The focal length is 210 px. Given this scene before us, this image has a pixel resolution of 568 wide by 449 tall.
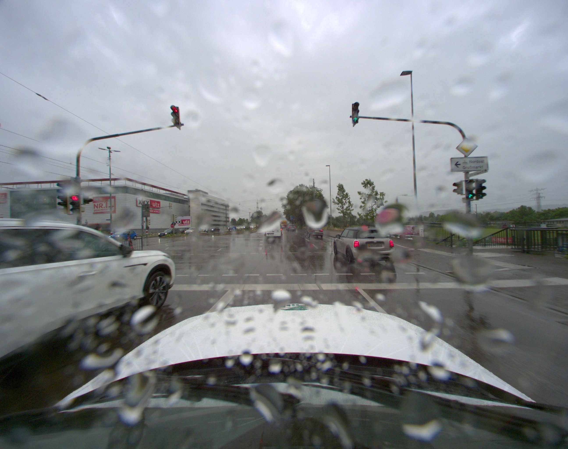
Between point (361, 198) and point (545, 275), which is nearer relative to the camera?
point (545, 275)

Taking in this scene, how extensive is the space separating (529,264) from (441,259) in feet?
7.60

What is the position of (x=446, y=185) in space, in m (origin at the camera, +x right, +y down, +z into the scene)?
(6.97, -1.62, 9.33)

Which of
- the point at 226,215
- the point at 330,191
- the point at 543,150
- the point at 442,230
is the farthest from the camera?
the point at 330,191

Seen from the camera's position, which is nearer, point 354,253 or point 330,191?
point 354,253

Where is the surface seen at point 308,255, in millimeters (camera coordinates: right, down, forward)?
(1009, 1575, 10436)

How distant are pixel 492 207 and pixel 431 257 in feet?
10.1

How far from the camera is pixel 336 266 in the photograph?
7.61 meters

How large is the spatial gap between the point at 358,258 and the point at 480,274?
10.8 feet

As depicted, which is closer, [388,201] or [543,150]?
[543,150]

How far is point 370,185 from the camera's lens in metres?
25.7

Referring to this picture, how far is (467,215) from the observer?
9.00 meters

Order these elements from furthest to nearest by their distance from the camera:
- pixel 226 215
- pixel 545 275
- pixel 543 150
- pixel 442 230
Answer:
pixel 226 215, pixel 442 230, pixel 543 150, pixel 545 275

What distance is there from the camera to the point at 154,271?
3.70m

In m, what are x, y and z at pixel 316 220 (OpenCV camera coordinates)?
(7.79, -0.73, 58.77)

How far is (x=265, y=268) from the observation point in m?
7.49

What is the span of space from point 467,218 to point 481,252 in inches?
68.5

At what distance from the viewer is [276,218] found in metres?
19.9

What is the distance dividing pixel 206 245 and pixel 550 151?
19086mm

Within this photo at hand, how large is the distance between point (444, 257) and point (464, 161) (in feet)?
13.4

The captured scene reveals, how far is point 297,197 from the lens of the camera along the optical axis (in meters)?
67.6

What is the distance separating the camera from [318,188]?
69.3 m

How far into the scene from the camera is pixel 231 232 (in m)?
35.2
